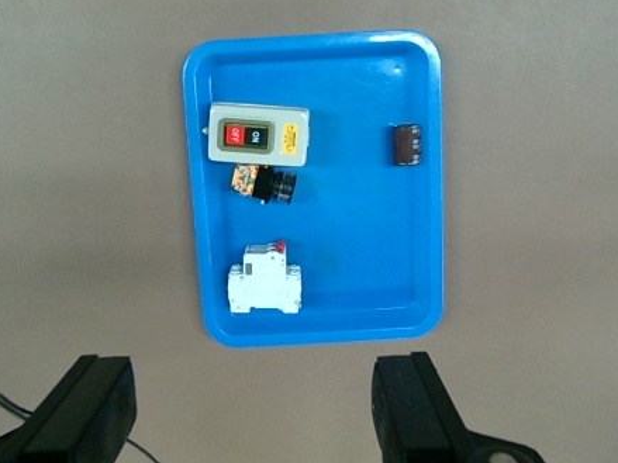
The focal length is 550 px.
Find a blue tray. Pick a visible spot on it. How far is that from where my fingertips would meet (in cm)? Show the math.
Where the fingertips would meet: pixel (254, 384), depth ≈ 16.4 cm
Blue tray: pixel (361, 227), depth ≈ 61.2 cm
Forward = object depth - fingertip depth = 61.2 - 16.4 = 44.8 cm
Right of the fingertips ≈ 9.1 cm
Down from the fingertips ≈ -0.7 cm
Distance = sqrt(forward^2 + right^2 + down^2) = sqrt(44.8^2 + 9.1^2 + (-0.7)^2) = 45.7 cm
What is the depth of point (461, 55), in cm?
58.1
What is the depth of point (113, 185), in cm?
60.3
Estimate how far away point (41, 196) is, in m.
0.60
